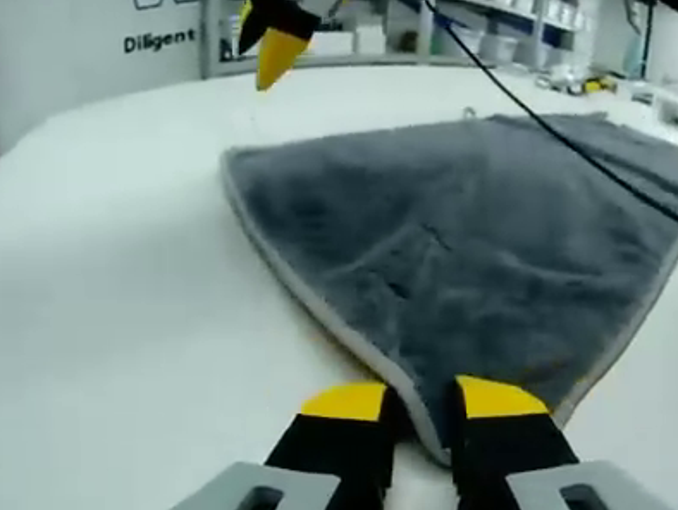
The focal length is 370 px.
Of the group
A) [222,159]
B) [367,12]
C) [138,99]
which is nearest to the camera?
[222,159]

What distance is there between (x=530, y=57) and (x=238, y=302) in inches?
153.78

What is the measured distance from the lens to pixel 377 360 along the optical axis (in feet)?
0.401

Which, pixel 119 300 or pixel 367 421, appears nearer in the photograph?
pixel 367 421

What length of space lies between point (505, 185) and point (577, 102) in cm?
76.8

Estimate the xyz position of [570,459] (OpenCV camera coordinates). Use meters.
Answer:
(0.048, 0.048, 0.061)

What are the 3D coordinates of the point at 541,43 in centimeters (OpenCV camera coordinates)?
(201.5, -219.6, 290.0)

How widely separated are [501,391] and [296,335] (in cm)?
8.6

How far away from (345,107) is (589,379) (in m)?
0.498

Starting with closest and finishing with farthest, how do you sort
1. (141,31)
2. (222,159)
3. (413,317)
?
(413,317) → (222,159) → (141,31)

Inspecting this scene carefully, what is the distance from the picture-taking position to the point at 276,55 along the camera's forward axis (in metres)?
0.227

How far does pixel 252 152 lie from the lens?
31.8 centimetres

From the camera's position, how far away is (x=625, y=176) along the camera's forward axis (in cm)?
29.0

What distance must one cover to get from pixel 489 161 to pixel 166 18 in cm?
257.9

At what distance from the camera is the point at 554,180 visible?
27.2 centimetres

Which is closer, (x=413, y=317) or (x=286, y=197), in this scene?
(x=413, y=317)

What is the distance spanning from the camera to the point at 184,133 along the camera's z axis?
42.4 centimetres

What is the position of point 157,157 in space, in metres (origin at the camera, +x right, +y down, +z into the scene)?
(-0.200, -0.096, 0.350)

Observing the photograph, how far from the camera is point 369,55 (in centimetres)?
230.4

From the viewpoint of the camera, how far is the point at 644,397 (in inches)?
3.97

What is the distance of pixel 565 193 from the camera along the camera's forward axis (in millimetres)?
250

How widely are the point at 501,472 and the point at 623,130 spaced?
68.9 cm
